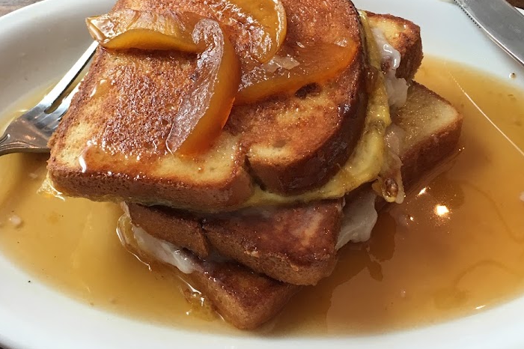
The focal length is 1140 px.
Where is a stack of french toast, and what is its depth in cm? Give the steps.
Pixel: (249, 128)
Edges: (52, 139), (458, 124)
Span in pixels = sqrt((458 - 52)**2 + (139 - 124)**2) = 406 px
Physical span ~ 12.8 cm
Depth = focal length * physical span / span in pixels = 1140 * 12.8 / 406 = 35.9 cm
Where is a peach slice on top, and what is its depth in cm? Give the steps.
Pixel: (295, 72)
Edges: (236, 93), (356, 48)
Span in pixels = sqrt((356 - 236)**2 + (93 - 48)**2) = 128 px
Physical span ~ 4.0 cm
Depth = focal length * physical span / span in pixels = 1140 * 4.0 / 128 = 35.6 cm
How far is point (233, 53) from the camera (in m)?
0.358
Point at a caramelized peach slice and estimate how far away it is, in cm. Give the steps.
Pixel: (206, 91)
Edges: (190, 154), (218, 23)
Span in pixels = sqrt((218 - 190)**2 + (154 - 23)**2) = 134 px
Physical span ~ 4.1 cm
Depth = focal length * physical span / span in pixels = 1140 * 4.1 / 134 = 34.9 cm
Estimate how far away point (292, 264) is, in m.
0.338
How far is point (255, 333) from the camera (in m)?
0.340
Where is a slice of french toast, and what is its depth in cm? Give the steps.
Pixel: (271, 293)
Edges: (212, 303), (454, 109)
Span in pixels = sqrt((454 - 212)**2 + (303 - 109)**2) = 310 px
Physical span ~ 9.8 cm
Depth = focal length * physical span / span in pixels = 1140 * 9.8 / 310 = 36.0 cm
